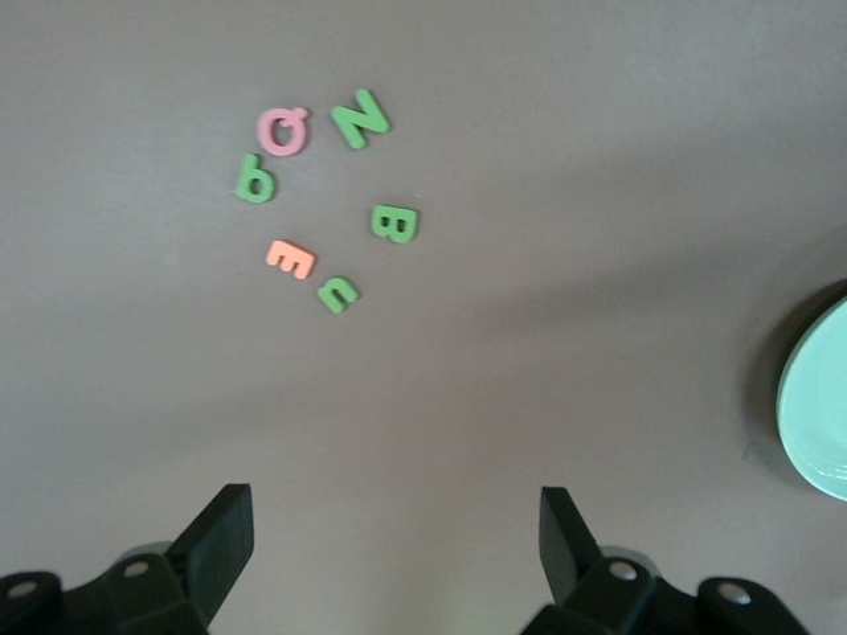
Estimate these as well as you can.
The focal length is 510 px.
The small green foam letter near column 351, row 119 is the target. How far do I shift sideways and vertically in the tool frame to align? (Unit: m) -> Left: 0.043 meters and up: 0.186 meters.
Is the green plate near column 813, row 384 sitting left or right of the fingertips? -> Right.
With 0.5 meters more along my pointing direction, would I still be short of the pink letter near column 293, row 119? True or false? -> False.
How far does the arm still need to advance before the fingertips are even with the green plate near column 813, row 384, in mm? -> Approx. 245 millimeters.
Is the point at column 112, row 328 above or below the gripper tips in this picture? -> Above.
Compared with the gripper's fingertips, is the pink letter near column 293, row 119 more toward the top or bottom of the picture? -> Top.
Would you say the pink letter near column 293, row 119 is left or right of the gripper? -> Left.
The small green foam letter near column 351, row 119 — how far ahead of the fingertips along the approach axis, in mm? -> Approx. 209 millimeters.
